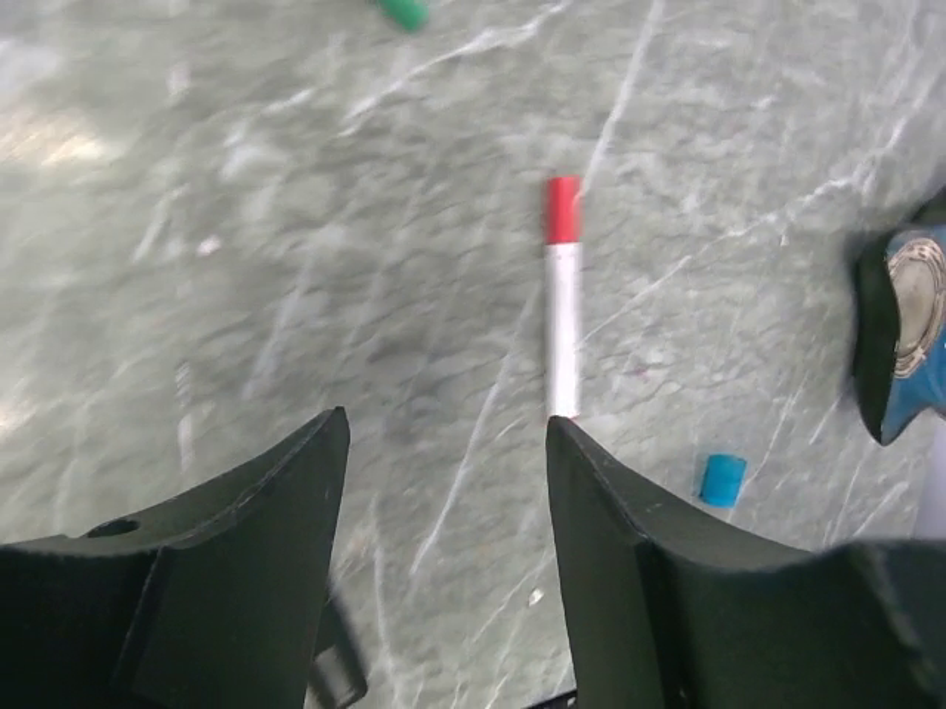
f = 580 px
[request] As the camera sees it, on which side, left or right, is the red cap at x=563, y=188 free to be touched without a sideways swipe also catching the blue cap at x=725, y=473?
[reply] Left
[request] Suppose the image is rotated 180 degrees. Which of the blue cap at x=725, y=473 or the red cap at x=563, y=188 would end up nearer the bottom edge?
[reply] The red cap
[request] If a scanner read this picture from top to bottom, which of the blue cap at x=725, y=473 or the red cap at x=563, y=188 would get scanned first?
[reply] The red cap
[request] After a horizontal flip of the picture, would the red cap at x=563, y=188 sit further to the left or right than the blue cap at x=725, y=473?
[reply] Right
